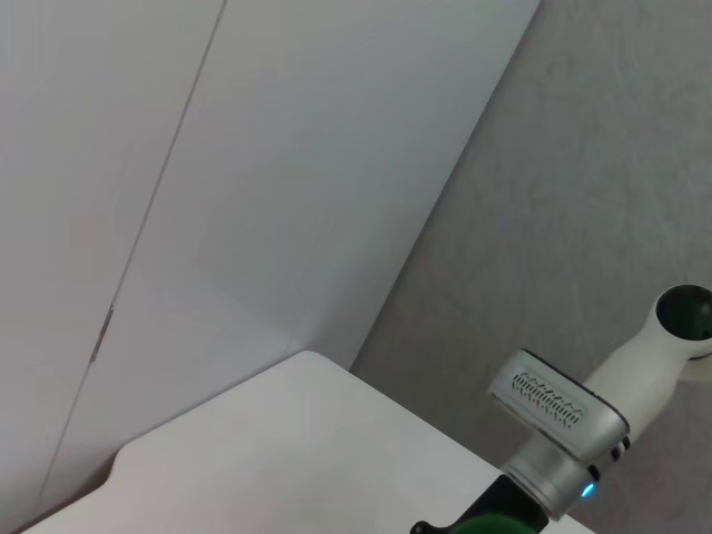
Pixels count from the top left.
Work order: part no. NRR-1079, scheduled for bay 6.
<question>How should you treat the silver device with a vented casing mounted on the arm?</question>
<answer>Gently, avoiding knocks and blocked vents.</answer>
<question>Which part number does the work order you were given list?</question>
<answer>NRR-1079</answer>
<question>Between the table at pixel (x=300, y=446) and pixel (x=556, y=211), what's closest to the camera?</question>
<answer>the table at pixel (x=300, y=446)</answer>
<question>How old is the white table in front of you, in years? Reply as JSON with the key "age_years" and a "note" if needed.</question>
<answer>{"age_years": null, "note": "I can't tell the table's age from the photo."}</answer>
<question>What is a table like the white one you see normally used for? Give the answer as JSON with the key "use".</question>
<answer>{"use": "holding objects or providing a surface to work on"}</answer>
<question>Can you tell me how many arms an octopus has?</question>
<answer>Eight</answer>
